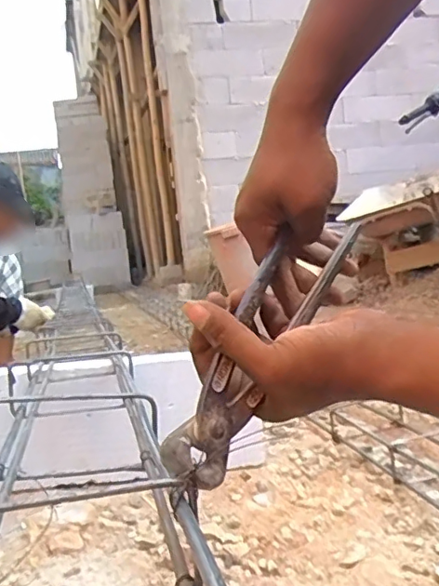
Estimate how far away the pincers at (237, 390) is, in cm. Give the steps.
Opposite edges: (356, 221), (206, 490)
Actual size ≈ 19.7 cm
Size in the image = √((356 − 206)² + (490 − 221)²) = 308 px
Focal length ≈ 540 px
Distance from the camera = focal length × actual size / size in the image = 540 × 19.7 / 308 = 34.5 cm
